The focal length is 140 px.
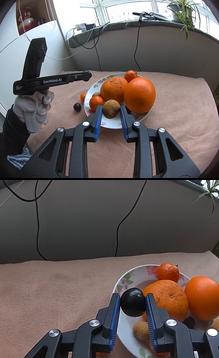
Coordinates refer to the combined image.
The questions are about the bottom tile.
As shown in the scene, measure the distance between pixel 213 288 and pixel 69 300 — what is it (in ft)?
0.71

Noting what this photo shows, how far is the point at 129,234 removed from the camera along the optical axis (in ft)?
1.37

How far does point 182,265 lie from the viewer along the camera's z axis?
0.31 m

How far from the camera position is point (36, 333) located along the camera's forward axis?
6.05 inches

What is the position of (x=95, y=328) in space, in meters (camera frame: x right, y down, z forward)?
(-0.010, 0.037, 0.078)

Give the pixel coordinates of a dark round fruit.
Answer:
[133, 302]

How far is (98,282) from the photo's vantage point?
0.23 metres

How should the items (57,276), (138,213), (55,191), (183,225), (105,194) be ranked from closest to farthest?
1. (57,276)
2. (55,191)
3. (105,194)
4. (138,213)
5. (183,225)

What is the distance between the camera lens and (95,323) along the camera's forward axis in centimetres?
8.2

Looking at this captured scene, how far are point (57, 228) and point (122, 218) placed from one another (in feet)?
0.60

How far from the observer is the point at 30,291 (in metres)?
0.19

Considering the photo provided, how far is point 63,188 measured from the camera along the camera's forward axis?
26.3 cm

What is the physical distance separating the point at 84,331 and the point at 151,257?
0.26 m

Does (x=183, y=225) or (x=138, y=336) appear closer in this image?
(x=138, y=336)

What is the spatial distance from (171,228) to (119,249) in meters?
0.21

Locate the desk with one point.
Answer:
[25,296]

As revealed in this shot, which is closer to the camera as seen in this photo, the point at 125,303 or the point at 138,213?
the point at 125,303

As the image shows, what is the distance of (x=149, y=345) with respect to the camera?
0.481 feet

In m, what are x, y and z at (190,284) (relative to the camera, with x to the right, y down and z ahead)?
(0.124, 0.025, 0.181)
